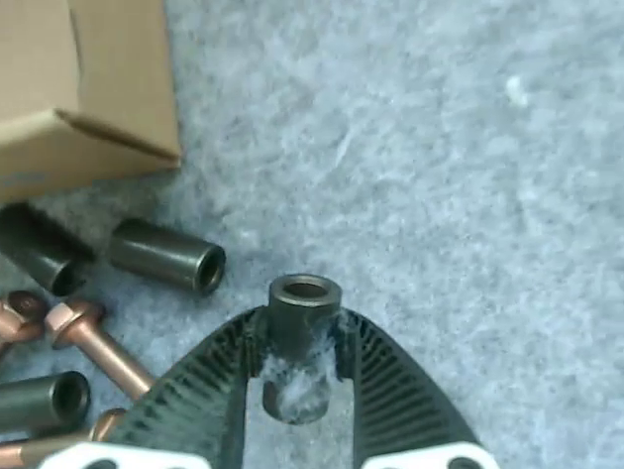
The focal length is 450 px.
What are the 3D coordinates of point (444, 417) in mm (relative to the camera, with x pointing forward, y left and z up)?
(85, -25, -35)

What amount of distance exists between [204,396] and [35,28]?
0.317ft

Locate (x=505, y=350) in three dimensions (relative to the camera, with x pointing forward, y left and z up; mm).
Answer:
(131, -58, -34)

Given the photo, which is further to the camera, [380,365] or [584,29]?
[584,29]

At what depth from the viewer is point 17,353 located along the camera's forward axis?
0.176 meters

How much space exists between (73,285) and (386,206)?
0.115m

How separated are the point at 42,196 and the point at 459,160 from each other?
0.153 meters

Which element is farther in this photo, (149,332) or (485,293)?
(149,332)

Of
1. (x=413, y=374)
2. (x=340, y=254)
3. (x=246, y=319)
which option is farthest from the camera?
(x=340, y=254)

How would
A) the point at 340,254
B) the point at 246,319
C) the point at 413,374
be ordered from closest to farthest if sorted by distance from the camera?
the point at 413,374 < the point at 246,319 < the point at 340,254

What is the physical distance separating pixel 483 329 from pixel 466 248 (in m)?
0.025

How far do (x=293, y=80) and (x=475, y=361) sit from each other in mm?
106

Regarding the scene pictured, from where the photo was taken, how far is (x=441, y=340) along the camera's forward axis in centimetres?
13.6

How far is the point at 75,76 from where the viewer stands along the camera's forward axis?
0.110 m

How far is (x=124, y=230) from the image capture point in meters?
0.151

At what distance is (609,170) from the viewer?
0.412 ft

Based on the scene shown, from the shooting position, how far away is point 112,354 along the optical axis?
15.5 cm

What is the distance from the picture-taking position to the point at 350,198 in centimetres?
14.4

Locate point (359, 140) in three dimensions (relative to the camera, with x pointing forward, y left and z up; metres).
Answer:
(0.143, -0.015, 0.030)

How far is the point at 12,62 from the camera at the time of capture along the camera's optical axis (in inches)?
4.39

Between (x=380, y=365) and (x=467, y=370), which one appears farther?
(x=467, y=370)

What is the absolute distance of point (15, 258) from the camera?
0.161 m

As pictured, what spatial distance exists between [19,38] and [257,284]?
93 millimetres
